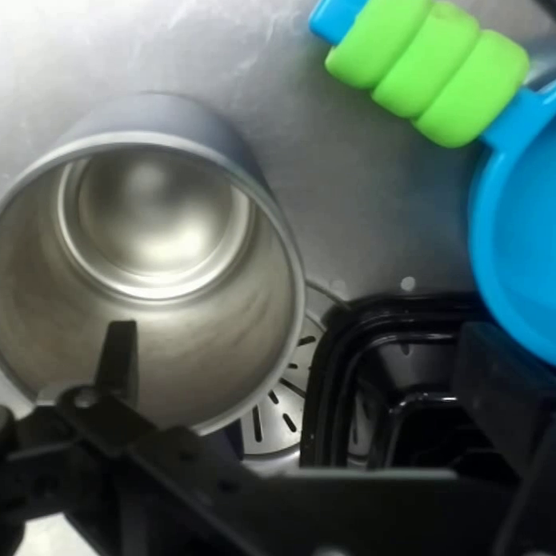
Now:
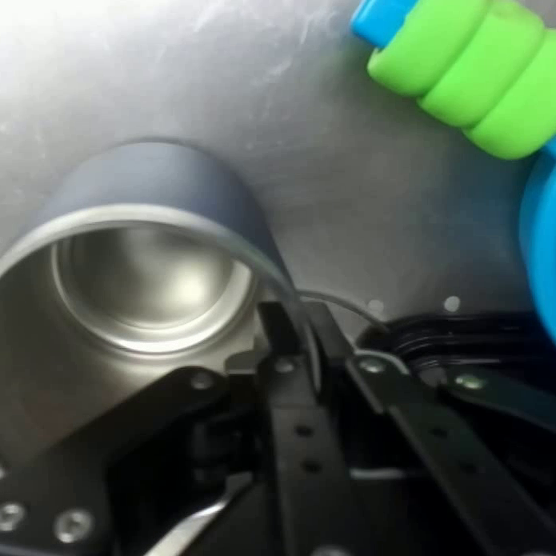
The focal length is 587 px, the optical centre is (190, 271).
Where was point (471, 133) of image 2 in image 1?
[417, 123]
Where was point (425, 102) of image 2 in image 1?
[375, 95]
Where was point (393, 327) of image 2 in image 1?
[354, 306]
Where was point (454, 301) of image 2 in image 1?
[409, 281]
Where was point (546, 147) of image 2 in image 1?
[483, 137]
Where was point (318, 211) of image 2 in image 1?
[284, 196]
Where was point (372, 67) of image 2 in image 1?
[328, 62]
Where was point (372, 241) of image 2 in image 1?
[334, 224]
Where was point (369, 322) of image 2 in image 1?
[332, 300]
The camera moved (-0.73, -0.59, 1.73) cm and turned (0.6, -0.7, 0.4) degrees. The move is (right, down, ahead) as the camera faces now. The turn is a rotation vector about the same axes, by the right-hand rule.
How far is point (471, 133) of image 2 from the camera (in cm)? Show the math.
Same point in image 1: (417, 123)
Lens distortion: small
Without the rotation = (417, 123) rotated by (-0.6, 0.7, -0.4) degrees = (424, 127)
Shift in x = 424 - 471 = -47 px
Pixels from centre = 424 - 190 = 234 px
Depth = (focal length * move right - pixels from centre * move ahead) / shift = (587 * (-0.73) - 234 * 1.73) / (-47) = (-428.51 - 404.82) / (-47) = -833.33 / (-47) = 17.7 cm
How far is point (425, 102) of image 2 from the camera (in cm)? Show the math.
Same point in image 1: (375, 95)
Lens distortion: small
Without the rotation = (375, 95) rotated by (-0.6, 0.7, -0.4) degrees = (381, 100)
Shift in x = 381 - 425 = -44 px
Pixels from centre = 381 - 190 = 191 px
Depth = (focal length * move right - pixels from centre * move ahead) / shift = (587 * (-0.73) - 191 * 1.73) / (-44) = (-428.51 - 330.43) / (-44) = -758.94 / (-44) = 17.2 cm
